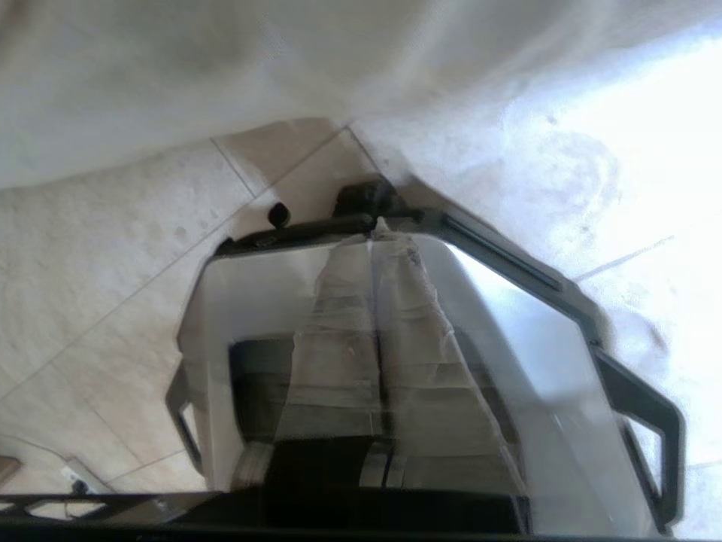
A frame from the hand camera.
The surface at x=212, y=180 is at a depth of 71.8 centimetres.
Between the surface at x=287, y=199 and the surface at x=692, y=273, the greater distance from the camera belongs to the surface at x=287, y=199.
The depth gap between the surface at x=269, y=85 and the farther surface at x=547, y=86 is 38.4 centimetres.
